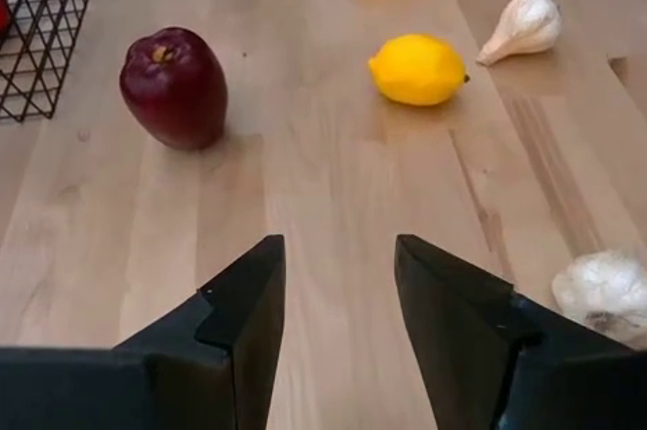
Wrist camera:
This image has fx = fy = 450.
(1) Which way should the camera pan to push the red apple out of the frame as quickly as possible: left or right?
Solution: right
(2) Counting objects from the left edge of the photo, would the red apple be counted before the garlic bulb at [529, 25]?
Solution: yes
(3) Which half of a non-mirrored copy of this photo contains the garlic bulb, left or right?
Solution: right
